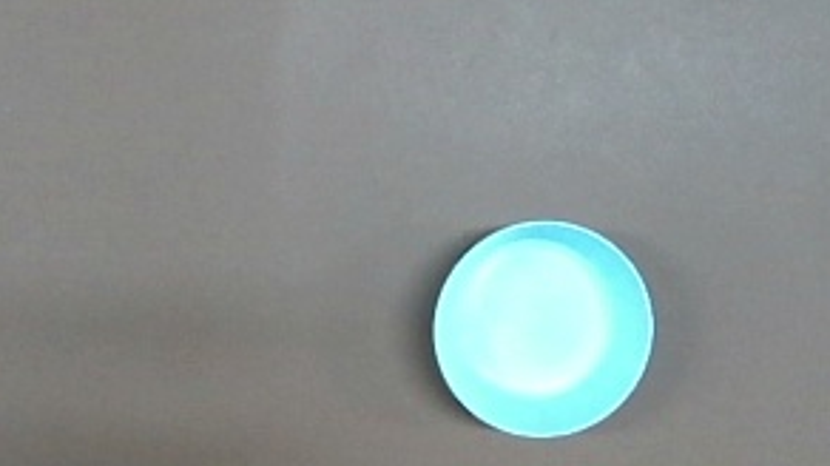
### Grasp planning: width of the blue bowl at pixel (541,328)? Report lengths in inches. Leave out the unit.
4.8

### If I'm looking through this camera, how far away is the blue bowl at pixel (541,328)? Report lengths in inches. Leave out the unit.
25.1

